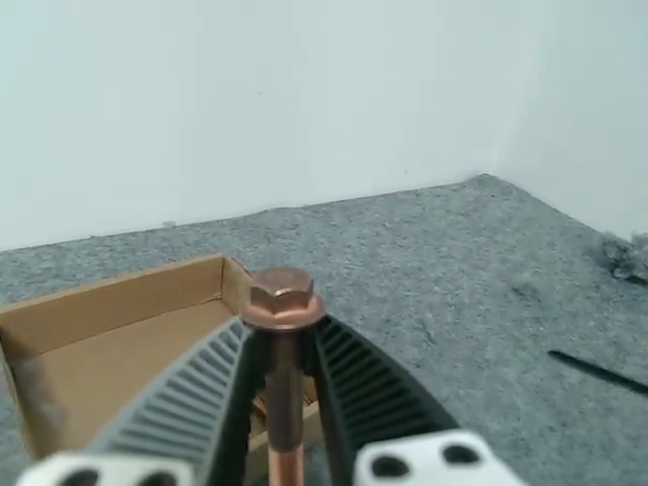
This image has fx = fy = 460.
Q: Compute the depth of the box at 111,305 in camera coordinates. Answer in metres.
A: Approximately 0.318 metres.
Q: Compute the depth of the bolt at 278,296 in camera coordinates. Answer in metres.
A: Approximately 0.108 metres.
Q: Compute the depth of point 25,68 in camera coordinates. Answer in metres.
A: Approximately 0.334 metres.
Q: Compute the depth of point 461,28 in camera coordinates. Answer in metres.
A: Approximately 0.544 metres.
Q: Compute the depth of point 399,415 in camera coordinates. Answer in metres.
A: Approximately 0.086 metres.
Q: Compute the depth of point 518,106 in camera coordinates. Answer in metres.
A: Approximately 0.685 metres.
